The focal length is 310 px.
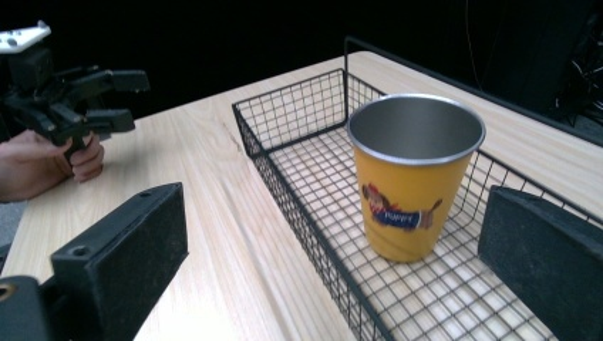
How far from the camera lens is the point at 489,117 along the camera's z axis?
40.0 cm

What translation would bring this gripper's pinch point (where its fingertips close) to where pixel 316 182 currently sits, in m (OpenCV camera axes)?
(0.008, 0.007, 0.229)

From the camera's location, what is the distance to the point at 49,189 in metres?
0.39

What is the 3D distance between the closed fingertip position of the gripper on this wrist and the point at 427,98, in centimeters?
15.5

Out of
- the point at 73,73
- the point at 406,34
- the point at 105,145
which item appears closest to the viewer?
the point at 73,73

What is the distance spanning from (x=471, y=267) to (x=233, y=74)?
3.115 ft

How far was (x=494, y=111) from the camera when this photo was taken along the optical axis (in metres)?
0.41

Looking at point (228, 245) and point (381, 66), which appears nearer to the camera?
point (228, 245)

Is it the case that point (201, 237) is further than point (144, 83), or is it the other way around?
point (144, 83)

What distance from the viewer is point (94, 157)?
389mm

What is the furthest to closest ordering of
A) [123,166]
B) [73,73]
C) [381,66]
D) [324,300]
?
[381,66], [123,166], [73,73], [324,300]

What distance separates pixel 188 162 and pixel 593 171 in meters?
0.45

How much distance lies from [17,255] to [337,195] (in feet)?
1.09

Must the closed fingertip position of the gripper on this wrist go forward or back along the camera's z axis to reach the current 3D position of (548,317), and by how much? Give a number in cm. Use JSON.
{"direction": "back", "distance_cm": 4.3}

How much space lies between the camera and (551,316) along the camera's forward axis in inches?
2.72

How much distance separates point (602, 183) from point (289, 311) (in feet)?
1.04

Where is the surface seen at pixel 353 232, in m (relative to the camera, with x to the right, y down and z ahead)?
(0.048, 0.057, 0.283)

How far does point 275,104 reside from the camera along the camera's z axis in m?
0.50

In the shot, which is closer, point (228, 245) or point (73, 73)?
point (228, 245)

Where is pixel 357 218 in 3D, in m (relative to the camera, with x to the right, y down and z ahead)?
(0.054, 0.046, 0.296)

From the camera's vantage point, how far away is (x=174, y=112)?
524 millimetres

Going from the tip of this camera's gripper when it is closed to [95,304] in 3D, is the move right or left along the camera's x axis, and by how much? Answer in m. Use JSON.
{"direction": "left", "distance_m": 0.046}

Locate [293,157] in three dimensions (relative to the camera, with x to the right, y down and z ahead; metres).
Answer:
(-0.009, -0.016, 0.382)

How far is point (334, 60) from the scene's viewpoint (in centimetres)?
62.0

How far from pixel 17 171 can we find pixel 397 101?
0.41 meters

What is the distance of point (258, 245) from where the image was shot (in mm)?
286

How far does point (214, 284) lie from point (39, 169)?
285 mm
